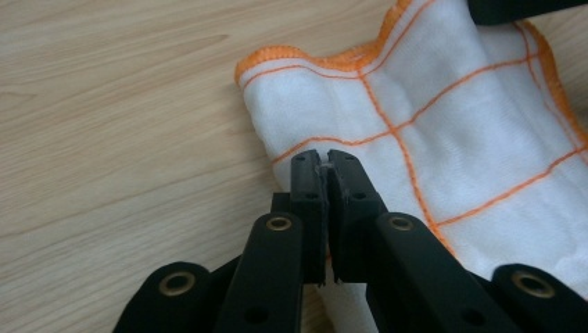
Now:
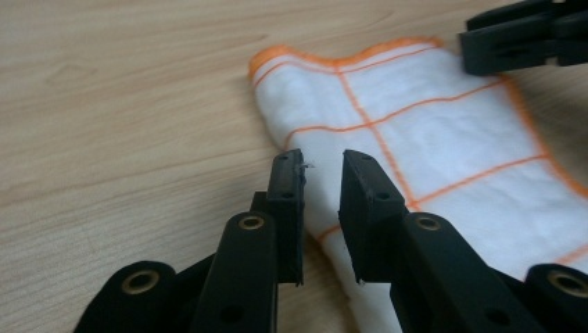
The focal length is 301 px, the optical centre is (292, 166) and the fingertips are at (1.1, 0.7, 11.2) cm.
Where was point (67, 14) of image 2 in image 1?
[1, 33]
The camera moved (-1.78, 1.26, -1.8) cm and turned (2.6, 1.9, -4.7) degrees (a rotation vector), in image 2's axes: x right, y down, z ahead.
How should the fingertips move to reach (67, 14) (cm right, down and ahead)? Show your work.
Match in image 1: (1, 33)
Lens distortion: small
With the camera's turn undone = (1, 33) rotated by (-2.6, -1.9, 4.7) degrees = (-1, 21)
Shift in x = -1 - 67 = -68 px
Pixels from centre = -1 - 292 = -293 px
Depth = (focal length * move right - pixels from centre * move ahead) / shift = (301 * (-1.78) - (-293) * (-1.8)) / (-68) = (-535.78 - 527.4) / (-68) = -1063.18 / (-68) = 15.6 cm
Right of the camera = (x - centre x) * depth / focal length = (67 - 292) * 15.6 / 301 = -11.7 cm
Down from the camera = (y - centre y) * depth / focal length = (14 - 166) * 15.6 / 301 = -7.9 cm
From the fingertips = (right, down, depth) - fingertips = (-11.7, -7.9, 15.6) - (1.1, 0.7, 11.2) = (-12.8, -8.6, 4.4) cm
Between the fingers? no
